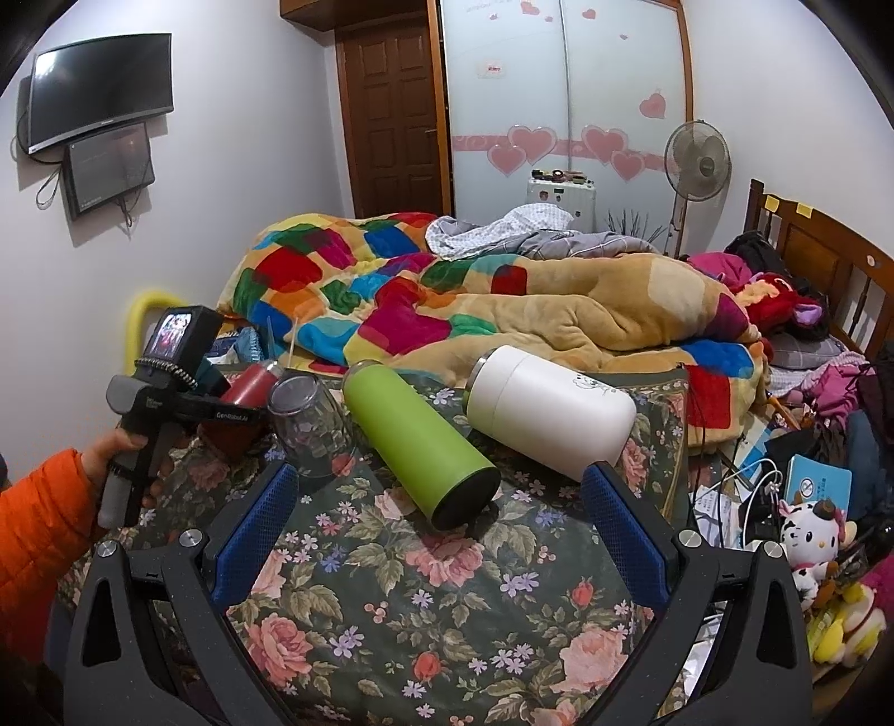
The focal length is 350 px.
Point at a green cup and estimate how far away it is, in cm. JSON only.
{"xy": [448, 477], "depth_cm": 23.3}
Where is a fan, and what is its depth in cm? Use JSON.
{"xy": [697, 154], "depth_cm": 102.6}
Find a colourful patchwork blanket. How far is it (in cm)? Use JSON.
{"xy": [355, 291], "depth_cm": 83.9}
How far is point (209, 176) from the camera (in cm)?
125.1
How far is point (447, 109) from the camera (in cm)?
163.3
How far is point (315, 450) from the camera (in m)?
0.30
